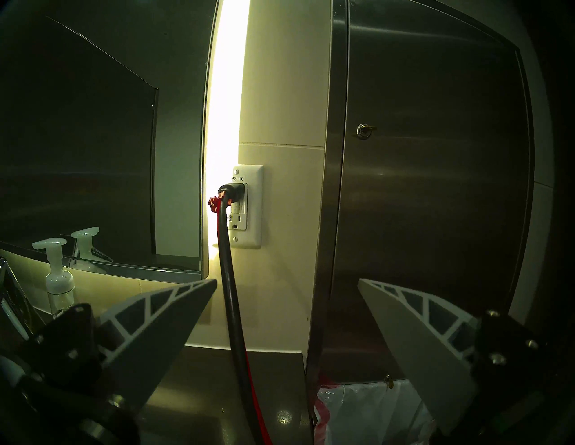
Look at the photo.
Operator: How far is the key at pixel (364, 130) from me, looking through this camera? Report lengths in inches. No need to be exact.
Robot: 12 inches
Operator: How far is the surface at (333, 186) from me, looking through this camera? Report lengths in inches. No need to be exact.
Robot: 12 inches
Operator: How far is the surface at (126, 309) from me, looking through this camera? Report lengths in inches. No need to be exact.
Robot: 3 inches
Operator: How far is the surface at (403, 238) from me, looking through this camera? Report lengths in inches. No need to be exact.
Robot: 13 inches
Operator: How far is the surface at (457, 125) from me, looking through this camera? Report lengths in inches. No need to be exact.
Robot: 12 inches
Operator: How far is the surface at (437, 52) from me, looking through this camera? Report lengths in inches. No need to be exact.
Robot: 11 inches
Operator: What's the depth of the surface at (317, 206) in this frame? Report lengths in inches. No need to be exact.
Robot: 13 inches
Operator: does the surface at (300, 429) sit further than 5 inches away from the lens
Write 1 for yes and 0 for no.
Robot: 1
